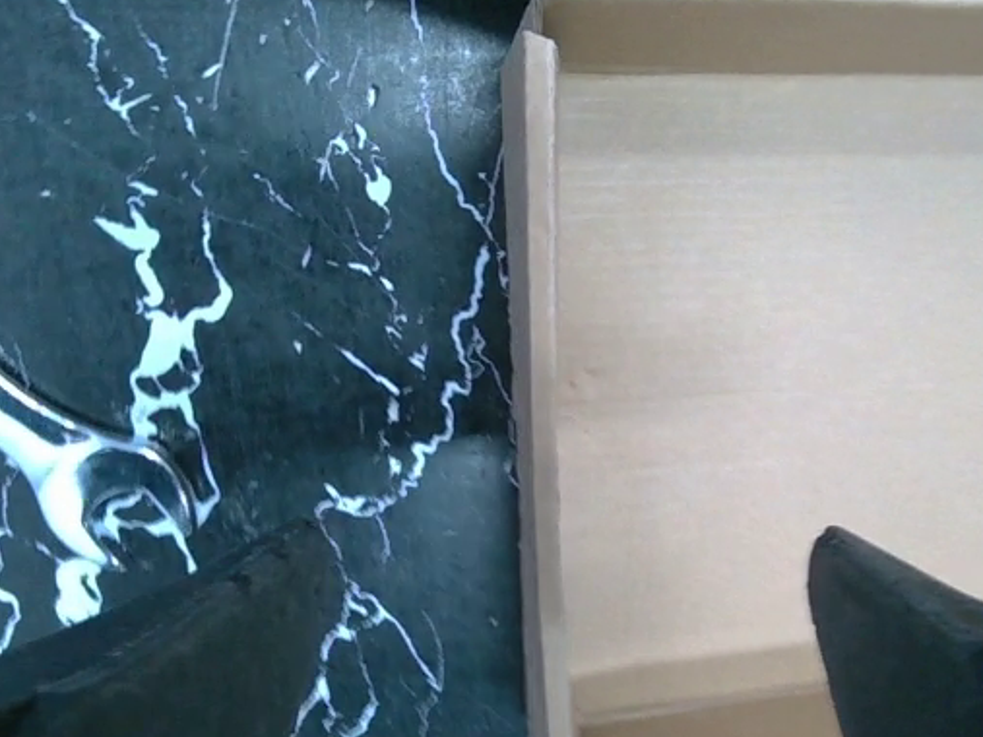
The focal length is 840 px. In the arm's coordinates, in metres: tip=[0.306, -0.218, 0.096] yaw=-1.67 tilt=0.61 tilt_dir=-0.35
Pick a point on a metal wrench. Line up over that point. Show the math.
Metal wrench: at (88, 466)
Going straight down, the gripper lands at: (518, 430)
Gap right in the picture ≈ -0.106 m
Gap up in the picture ≈ -0.005 m
Picture right, in the arm's axes = (cos(yaw), sin(yaw)) = (cos(-1.67), sin(-1.67)) = (-0.099, -0.995)
Picture up, in the arm's axes = (-sin(yaw), cos(yaw)) = (0.995, -0.099)
Move = gap right * picture right + gap up * picture up = -0.106 * (-0.099, -0.995) + (-0.005) * (0.995, -0.099) = (0.006, 0.106) m
Goal = tip + move = (0.306, -0.218) + (0.006, 0.106) = (0.312, -0.112) m
Distance to move = sqrt(0.006^2 + 0.106^2) = 0.106 m
Lined up before moving (within 0.02 m)? 0.106 >= 0.02, so no
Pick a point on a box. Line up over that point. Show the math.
Box: at (945, 251)
Going straight down, the gripper lands at: (518, 430)
Gap right in the picture ≈ 0.116 m
Gap up in the picture ≈ 0.047 m
Picture right, in the arm's axes = (cos(yaw), sin(yaw)) = (cos(-1.67), sin(-1.67)) = (-0.099, -0.995)
Picture up, in the arm's axes = (-sin(yaw), cos(yaw)) = (0.995, -0.099)
Move = gap right * picture right + gap up * picture up = 0.116 * (-0.099, -0.995) + 0.047 * (0.995, -0.099) = (0.035, -0.120) m
Goal = tip + move = (0.306, -0.218) + (0.035, -0.120) = (0.341, -0.338) m
Distance to move = sqrt(0.035^2 + (-0.120)^2) = 0.125 m
Lined up before moving (within 0.02 m)? 0.125 >= 0.02, so no
